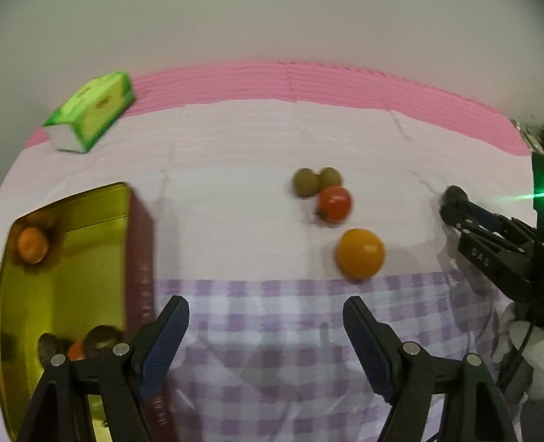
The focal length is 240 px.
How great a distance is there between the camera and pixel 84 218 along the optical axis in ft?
0.607

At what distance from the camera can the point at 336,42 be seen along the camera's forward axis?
0.343 metres

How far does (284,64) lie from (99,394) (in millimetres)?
477

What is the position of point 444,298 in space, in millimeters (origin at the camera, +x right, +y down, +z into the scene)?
(156, 67, 170)

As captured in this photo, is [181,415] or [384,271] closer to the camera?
[181,415]

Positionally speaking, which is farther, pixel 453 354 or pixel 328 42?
pixel 328 42

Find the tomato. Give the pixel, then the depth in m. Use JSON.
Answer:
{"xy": [333, 202], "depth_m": 0.190}

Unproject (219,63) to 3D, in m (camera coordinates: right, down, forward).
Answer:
(-0.095, -0.295, 0.377)

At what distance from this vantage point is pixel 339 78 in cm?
35.5

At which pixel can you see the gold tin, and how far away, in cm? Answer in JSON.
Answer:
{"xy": [140, 251], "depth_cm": 15.8}

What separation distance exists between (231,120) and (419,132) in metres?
0.264

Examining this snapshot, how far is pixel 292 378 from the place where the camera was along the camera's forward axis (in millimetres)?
140

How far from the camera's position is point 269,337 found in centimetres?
15.6

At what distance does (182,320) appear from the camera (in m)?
0.096

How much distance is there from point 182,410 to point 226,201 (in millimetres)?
178

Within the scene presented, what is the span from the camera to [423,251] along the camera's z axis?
0.639 feet

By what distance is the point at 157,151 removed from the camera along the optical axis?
0.830 ft

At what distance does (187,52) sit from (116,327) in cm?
44.6

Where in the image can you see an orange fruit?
(32, 245)

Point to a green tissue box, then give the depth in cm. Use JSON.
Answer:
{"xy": [90, 115], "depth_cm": 24.3}

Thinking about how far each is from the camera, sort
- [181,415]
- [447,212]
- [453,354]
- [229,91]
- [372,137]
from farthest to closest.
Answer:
1. [229,91]
2. [372,137]
3. [447,212]
4. [453,354]
5. [181,415]
